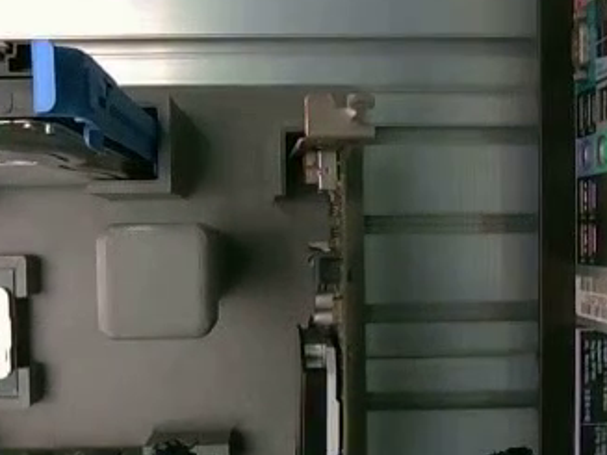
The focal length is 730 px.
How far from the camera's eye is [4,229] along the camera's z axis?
1.045 feet

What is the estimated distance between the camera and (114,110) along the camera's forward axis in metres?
0.213

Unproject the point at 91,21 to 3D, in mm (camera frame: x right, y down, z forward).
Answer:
(-94, -91, 326)

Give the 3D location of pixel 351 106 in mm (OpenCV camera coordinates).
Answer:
(13, -33, 202)

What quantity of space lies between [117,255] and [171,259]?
0.044 ft

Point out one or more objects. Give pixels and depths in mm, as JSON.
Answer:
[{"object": "memory stick", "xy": [62, 454], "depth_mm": 311}, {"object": "gpu", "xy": [320, 442], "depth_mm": 246}]

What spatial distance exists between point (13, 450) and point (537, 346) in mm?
232

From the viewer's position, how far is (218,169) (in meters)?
0.323

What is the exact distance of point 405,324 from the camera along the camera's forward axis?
32.9 centimetres

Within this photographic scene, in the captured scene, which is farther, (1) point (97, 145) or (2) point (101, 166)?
(2) point (101, 166)

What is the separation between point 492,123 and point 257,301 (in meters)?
0.132

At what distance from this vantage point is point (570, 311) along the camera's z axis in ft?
1.026

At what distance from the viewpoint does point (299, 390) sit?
9.81 inches

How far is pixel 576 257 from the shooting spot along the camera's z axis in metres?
0.312

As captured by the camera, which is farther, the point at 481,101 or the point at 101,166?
the point at 481,101

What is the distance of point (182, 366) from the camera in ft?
1.052

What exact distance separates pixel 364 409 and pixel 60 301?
0.143m
